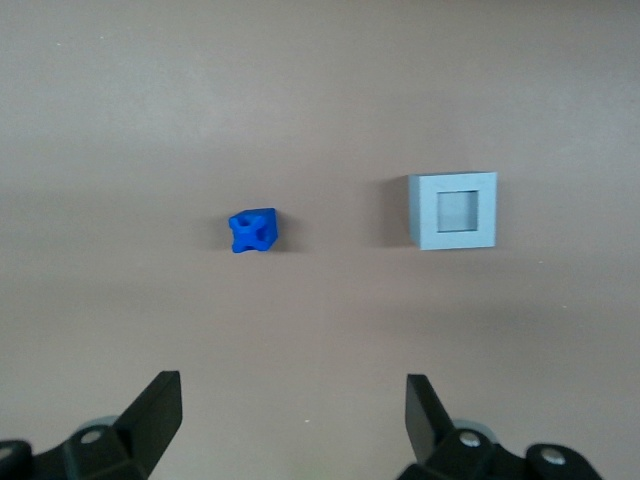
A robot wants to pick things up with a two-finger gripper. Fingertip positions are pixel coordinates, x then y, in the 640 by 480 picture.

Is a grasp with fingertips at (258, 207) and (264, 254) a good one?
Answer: Yes

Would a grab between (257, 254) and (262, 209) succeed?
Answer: Yes

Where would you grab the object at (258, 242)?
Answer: [[234, 203], [271, 258]]

